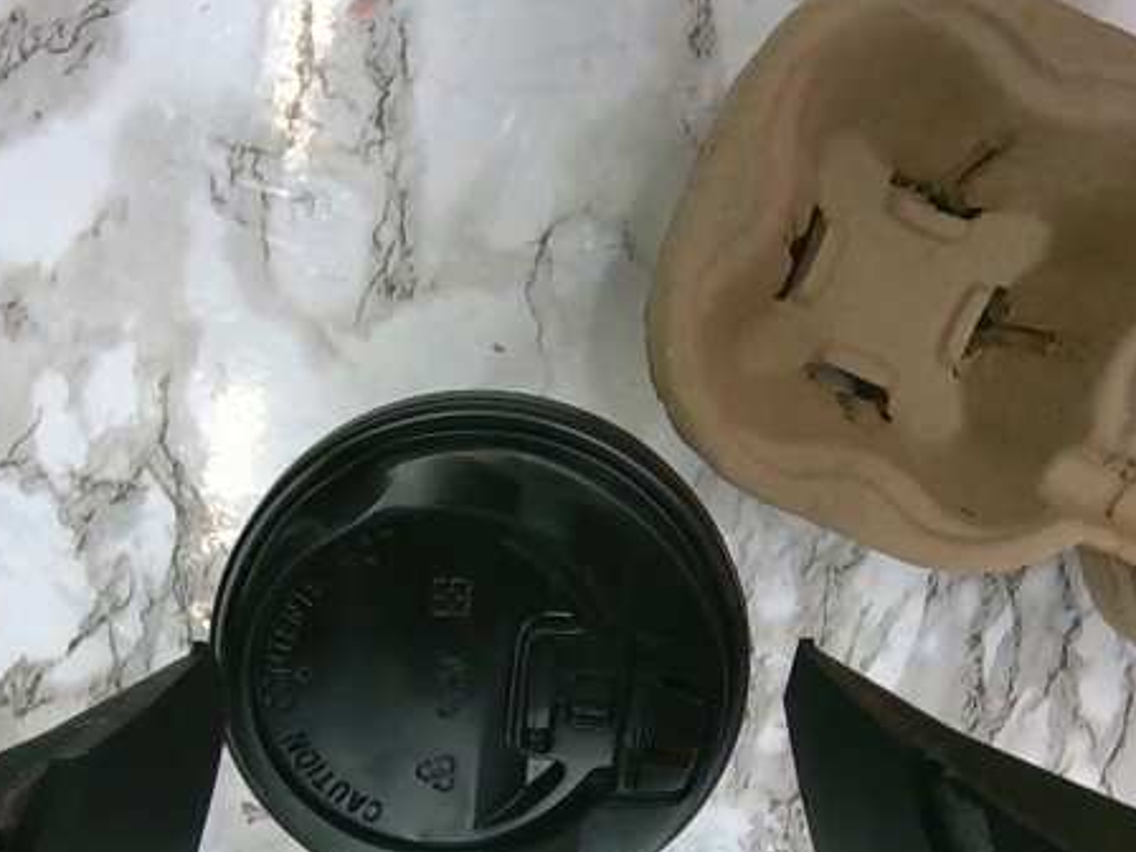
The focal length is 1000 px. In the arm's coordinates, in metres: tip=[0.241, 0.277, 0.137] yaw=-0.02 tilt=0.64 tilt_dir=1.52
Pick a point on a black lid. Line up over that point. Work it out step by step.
Black lid: pixel (480, 632)
Spot straight below the gripper: (502, 664)
Gap right in the image ≈ -0.003 m
Gap up in the image ≈ 0.005 m
Image right, in the arm's axes = (cos(yaw), sin(yaw)) = (cos(-0.02), sin(-0.02)) = (1.000, -0.020)
Image up, in the arm's axes = (-sin(yaw), cos(yaw)) = (0.020, 1.000)
Move = gap right * image right + gap up * image up = -0.003 * (1.000, -0.020) + 0.005 * (0.020, 1.000) = (-0.003, 0.005) m
Target = tip + move = (0.241, 0.277) + (-0.003, 0.005) = (0.238, 0.282) m
Distance to move = sqrt((-0.003)^2 + 0.005^2) = 0.006 m
Lined up already (within 0.02 m)? 0.006 < 0.02, so yes
